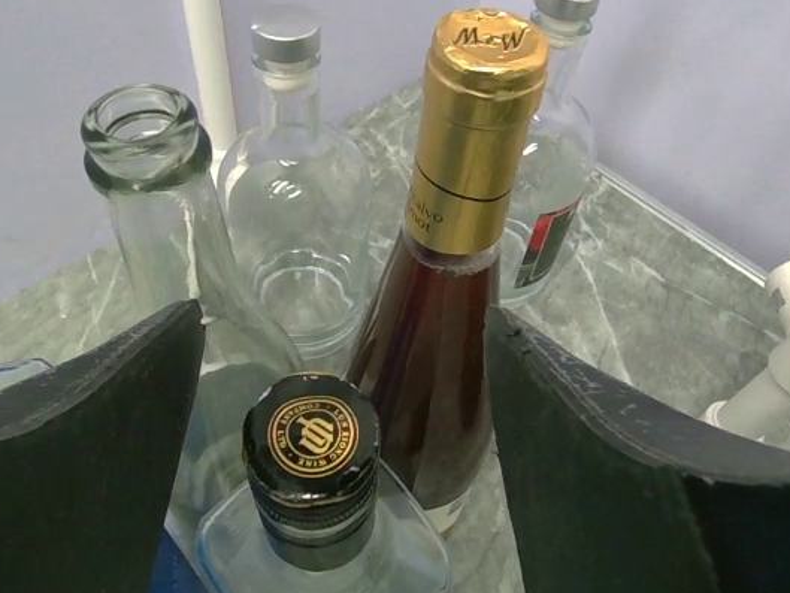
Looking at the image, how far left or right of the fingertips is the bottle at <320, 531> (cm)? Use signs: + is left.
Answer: +0.4
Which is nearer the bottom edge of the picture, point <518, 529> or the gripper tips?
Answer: point <518, 529>
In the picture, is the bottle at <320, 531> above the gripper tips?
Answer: no
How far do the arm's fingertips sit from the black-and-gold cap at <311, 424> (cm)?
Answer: 2.7
